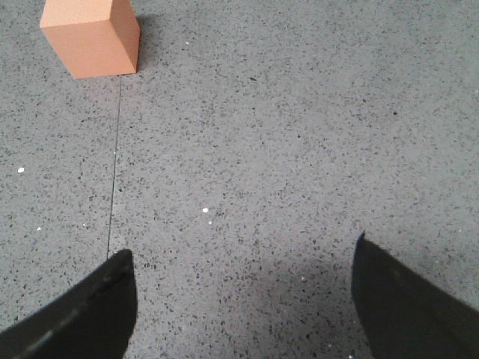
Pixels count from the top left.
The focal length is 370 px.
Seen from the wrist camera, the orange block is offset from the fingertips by 125 mm to the left.
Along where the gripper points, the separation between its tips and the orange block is 233 mm.
